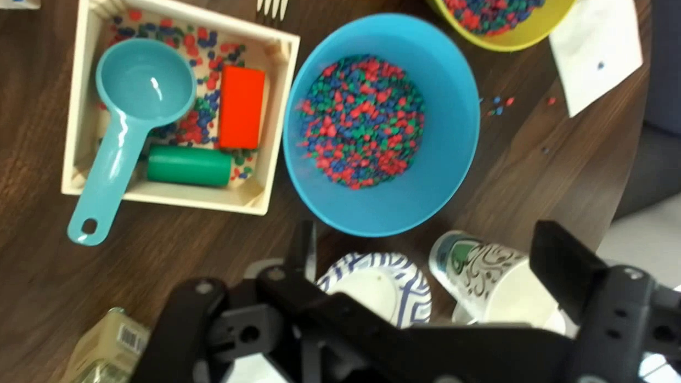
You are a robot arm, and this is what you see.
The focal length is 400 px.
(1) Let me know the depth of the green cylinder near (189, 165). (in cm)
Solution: About 31.5 cm
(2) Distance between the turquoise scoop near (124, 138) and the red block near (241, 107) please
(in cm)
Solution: About 8.4 cm
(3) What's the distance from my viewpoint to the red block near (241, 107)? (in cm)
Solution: About 31.1 cm
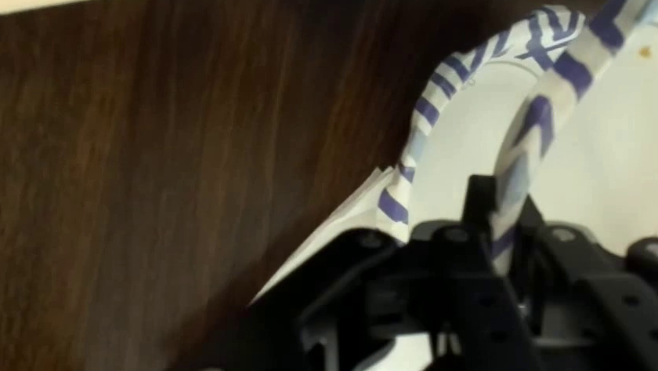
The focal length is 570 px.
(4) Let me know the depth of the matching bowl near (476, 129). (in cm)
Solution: About 25.9 cm
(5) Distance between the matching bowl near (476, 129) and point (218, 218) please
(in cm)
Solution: About 12.1 cm
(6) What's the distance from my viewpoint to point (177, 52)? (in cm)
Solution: About 19.5 cm
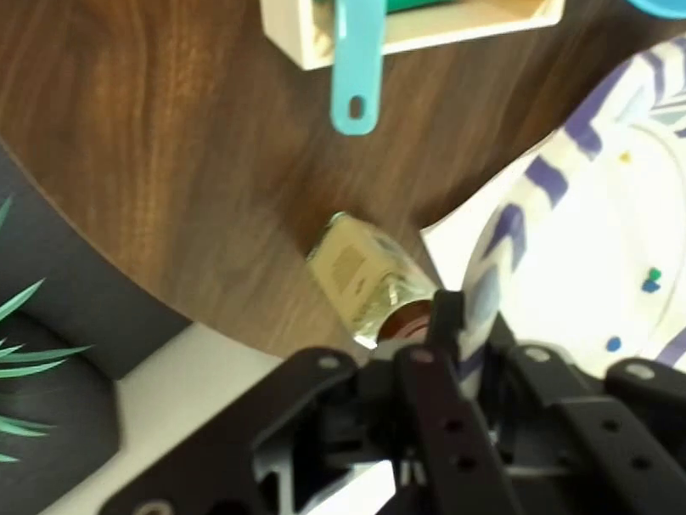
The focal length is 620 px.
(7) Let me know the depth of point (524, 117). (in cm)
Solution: About 40.9 cm
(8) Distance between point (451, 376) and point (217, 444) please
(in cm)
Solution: About 4.4 cm
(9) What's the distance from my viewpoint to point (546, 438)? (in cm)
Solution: About 10.6 cm
